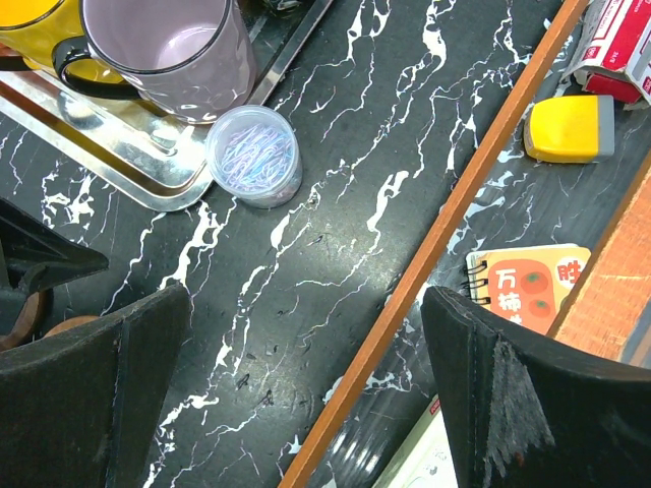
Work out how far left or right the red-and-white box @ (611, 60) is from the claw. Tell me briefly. Maybe 198 millimetres right.
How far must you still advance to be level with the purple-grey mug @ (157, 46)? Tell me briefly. 226 millimetres or so.
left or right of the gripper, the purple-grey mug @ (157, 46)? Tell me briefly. Left, that's it.
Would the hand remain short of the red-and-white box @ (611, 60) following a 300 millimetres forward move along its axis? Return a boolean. False
